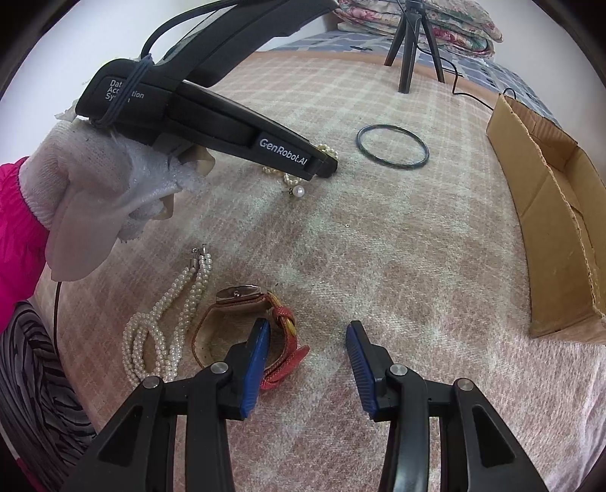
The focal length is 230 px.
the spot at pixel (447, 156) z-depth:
17.4 cm
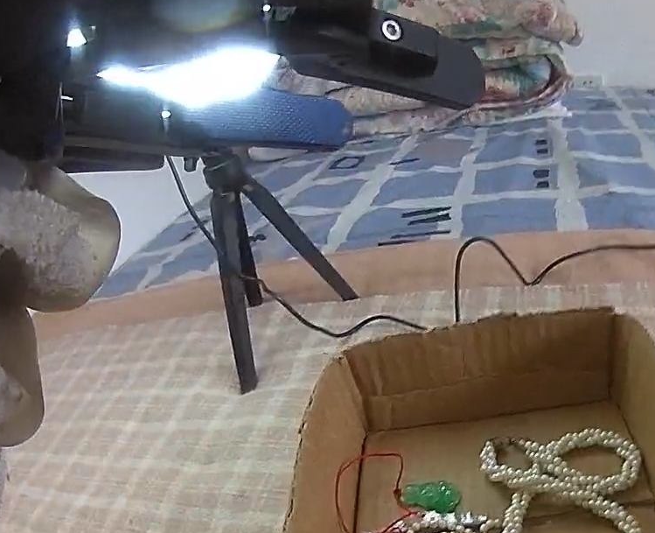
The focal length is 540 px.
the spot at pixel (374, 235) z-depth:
64.7 cm
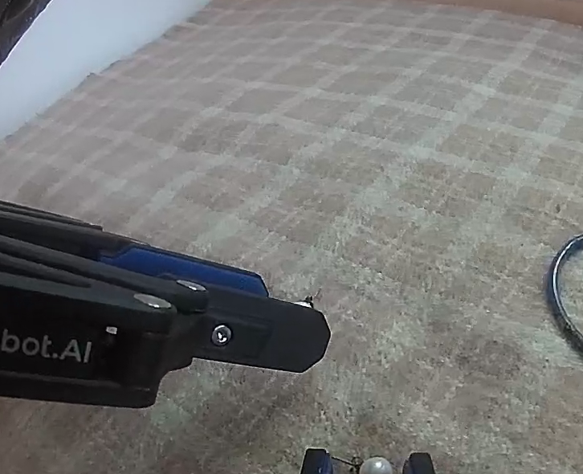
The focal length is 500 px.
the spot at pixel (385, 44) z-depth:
34.0 cm
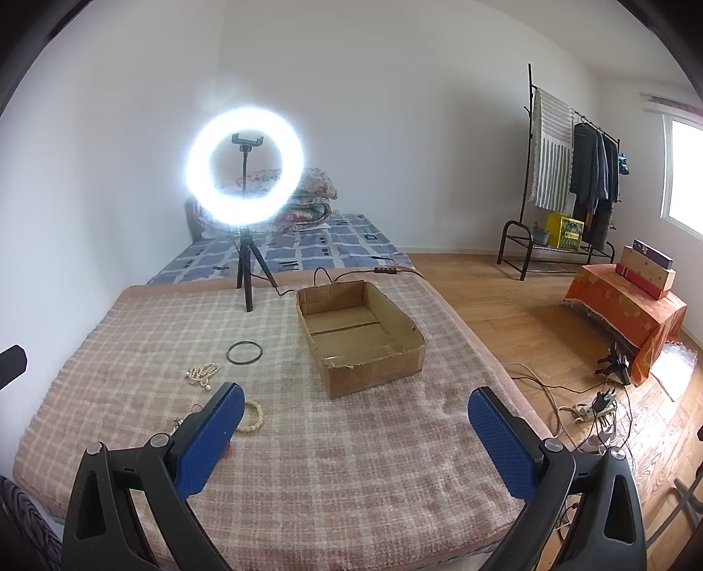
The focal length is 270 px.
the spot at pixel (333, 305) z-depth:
60.4 cm
